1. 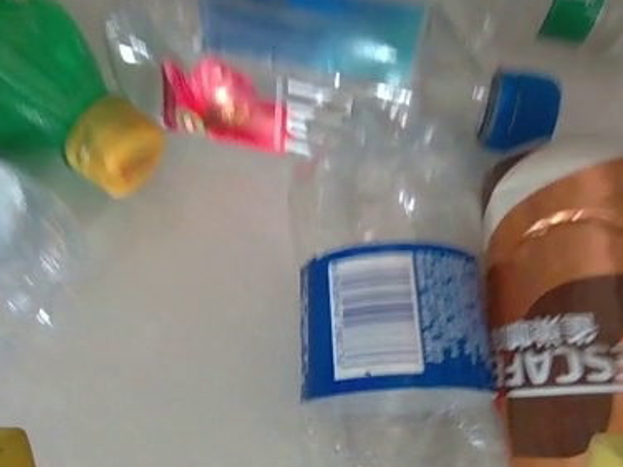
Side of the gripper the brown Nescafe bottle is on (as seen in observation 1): right
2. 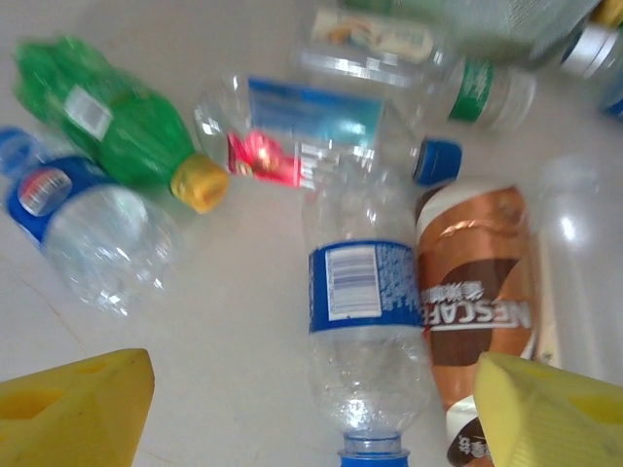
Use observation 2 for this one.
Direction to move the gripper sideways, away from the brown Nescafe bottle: left.
